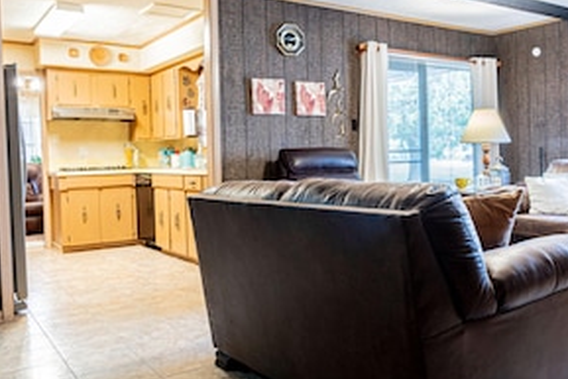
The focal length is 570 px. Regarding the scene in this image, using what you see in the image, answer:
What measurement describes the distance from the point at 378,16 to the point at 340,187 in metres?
4.51

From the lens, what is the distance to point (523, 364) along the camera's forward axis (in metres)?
1.94

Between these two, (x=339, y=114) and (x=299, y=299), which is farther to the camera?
(x=339, y=114)

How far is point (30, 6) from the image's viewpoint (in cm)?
599

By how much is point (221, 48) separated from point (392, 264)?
12.6ft

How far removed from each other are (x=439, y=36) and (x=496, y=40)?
0.89 meters

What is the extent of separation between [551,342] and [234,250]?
137cm

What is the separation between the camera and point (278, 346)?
2.45 m

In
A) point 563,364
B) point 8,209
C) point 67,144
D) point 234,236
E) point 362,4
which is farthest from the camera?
point 67,144

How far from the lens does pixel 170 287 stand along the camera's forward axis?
499cm

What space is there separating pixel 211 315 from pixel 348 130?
10.8 feet

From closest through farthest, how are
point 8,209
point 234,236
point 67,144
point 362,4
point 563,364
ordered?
point 563,364 < point 234,236 < point 8,209 < point 362,4 < point 67,144

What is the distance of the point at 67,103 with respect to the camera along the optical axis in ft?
24.8

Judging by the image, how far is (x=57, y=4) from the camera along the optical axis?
19.1 feet

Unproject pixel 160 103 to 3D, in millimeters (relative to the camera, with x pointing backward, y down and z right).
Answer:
(-7719, -1134, -1525)

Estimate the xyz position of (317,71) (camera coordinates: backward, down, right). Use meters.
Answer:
(-5.66, -1.18, 0.36)

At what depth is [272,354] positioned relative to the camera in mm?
2519

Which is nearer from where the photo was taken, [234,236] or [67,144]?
[234,236]

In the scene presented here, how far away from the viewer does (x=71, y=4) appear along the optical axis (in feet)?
19.0

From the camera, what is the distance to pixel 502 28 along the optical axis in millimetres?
6581

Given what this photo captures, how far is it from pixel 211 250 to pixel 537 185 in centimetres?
326

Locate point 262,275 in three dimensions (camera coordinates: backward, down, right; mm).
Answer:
(-2424, 351, -69)

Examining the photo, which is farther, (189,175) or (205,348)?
(189,175)
